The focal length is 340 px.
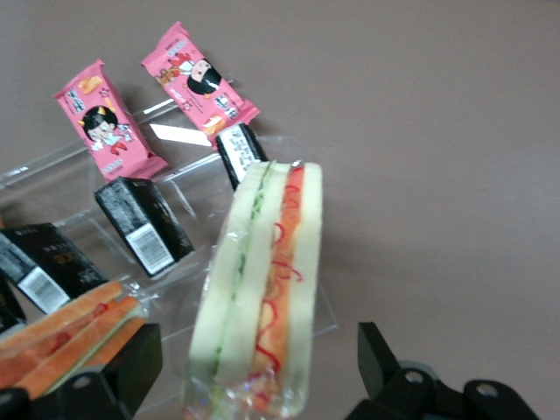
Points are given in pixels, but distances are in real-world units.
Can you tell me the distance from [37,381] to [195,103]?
23.7 cm

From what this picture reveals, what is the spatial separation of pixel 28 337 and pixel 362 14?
41.0 centimetres

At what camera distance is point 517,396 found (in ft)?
0.29

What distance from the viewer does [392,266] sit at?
37.9 cm

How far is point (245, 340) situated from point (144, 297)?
125 millimetres

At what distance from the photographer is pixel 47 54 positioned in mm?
375

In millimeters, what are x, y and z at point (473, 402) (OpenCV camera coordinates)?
(50, 50, 87)

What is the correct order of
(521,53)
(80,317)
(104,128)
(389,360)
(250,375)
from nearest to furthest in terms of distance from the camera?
(389,360) → (250,375) → (80,317) → (104,128) → (521,53)

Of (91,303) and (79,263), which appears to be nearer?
(91,303)

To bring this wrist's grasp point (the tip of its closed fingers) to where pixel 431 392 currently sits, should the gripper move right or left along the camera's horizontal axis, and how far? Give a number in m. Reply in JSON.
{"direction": "right", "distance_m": 0.050}

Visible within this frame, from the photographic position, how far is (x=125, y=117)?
0.31 metres

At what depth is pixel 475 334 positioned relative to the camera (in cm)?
38.1

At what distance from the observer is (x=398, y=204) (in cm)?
37.7

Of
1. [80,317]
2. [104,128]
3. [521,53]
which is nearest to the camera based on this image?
[80,317]

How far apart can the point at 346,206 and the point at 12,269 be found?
0.990 feet

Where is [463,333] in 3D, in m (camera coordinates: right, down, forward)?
(0.204, 0.141, 0.381)

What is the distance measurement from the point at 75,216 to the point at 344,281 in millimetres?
313

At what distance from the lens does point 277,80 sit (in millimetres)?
374

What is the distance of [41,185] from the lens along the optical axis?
37.9 centimetres

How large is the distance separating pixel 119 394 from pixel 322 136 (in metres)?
0.32

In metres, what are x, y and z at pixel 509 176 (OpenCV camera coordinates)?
(0.254, -0.038, 0.375)

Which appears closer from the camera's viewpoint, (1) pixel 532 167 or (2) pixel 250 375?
(2) pixel 250 375

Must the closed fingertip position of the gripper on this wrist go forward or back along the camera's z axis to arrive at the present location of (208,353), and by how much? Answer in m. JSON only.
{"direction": "back", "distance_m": 0.020}

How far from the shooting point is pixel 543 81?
0.37 m

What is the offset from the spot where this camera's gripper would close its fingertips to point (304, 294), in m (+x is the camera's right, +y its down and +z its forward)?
(0.019, -0.014, 0.002)

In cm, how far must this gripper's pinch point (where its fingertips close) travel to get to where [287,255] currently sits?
3.6

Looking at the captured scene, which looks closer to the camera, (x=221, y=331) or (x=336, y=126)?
(x=221, y=331)
